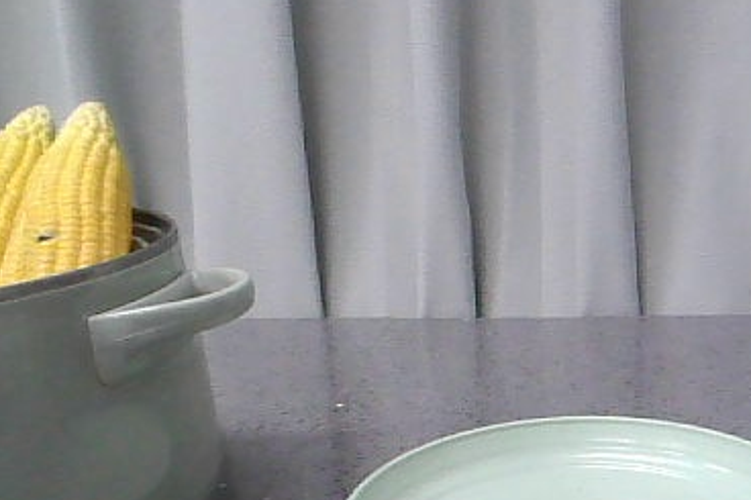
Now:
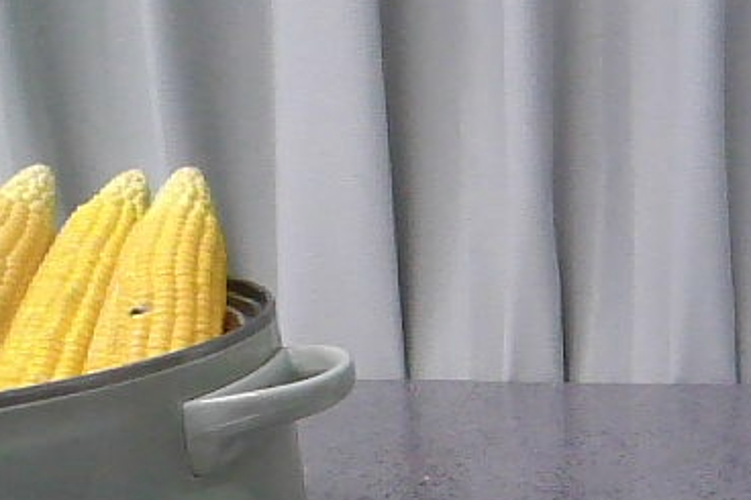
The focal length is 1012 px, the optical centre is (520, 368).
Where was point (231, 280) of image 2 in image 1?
[136, 210]
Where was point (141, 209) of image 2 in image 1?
[47, 143]
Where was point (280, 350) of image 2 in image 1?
[184, 272]
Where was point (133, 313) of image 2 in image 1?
[40, 239]
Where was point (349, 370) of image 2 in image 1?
[248, 288]
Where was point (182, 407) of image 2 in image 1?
[87, 320]
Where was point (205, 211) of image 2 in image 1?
[108, 143]
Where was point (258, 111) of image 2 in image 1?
[166, 52]
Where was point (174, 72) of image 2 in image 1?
[80, 13]
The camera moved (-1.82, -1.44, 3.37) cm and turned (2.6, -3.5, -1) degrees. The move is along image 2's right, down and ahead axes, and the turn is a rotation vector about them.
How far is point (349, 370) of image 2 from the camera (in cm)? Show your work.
In image 1: (248, 288)
Lens distortion: small
Corrected for the turn = (248, 288) rotated by (-2.6, 3.5, 1) degrees = (315, 331)
Parallax in y = 331 - 370 = -39 px
Pixels from centre = 331 - 368 = -37 px
Depth = (focal length × move down - pixels from centre × move ahead) / parallax = (1012 × (-1.44) - (-37) × 3.37) / (-39) = (-1457.28 - (-124.69)) / (-39) = -1332.59 / (-39) = 34.2 cm
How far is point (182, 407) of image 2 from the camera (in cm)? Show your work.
In image 1: (87, 320)
Lens distortion: small
Corrected for the turn = (87, 320) rotated by (-2.6, 3.5, 1) degrees = (159, 360)
Parallax in y = 360 - 407 = -47 px
Pixels from centre = 360 - 368 = -8 px
Depth = (focal length × move down - pixels from centre × move ahead) / parallax = (1012 × (-1.44) - (-8) × 3.37) / (-47) = (-1457.28 - (-26.96)) / (-47) = -1430.32 / (-47) = 30.4 cm
